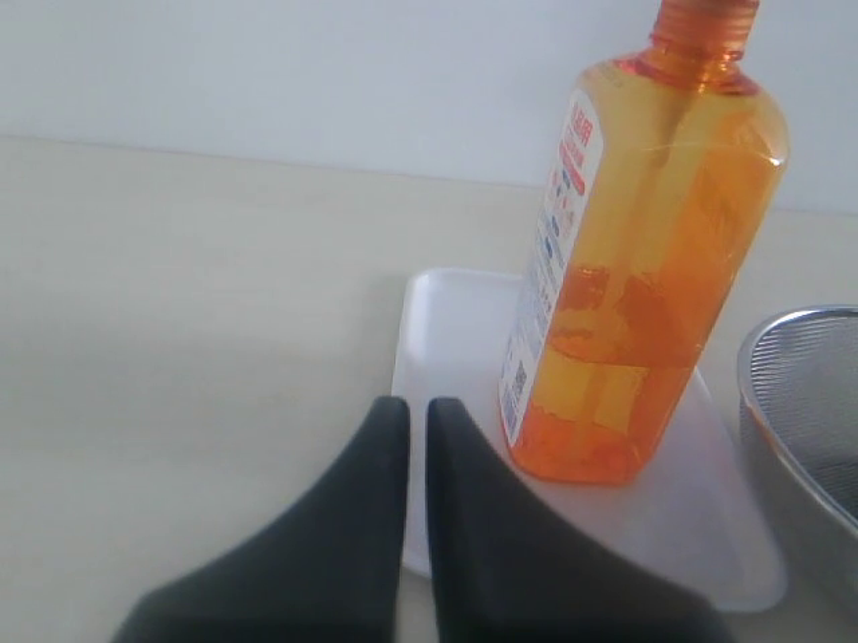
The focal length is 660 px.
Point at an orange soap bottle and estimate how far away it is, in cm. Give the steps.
Position in the image: (644, 268)
Opposite edges: (541, 211), (741, 264)
Size in the image = sqrt((741 - 541)**2 + (264 - 211)**2) = 207 px
True size ~ 8.0 cm
Depth = focal length * true size / size in the image = 660 * 8.0 / 207 = 25.5 cm
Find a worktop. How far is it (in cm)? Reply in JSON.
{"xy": [173, 295], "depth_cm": 44.1}
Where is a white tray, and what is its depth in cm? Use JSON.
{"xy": [449, 308], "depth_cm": 46.1}
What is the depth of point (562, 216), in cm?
26.8
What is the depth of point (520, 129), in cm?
61.9
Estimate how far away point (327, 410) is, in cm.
36.8
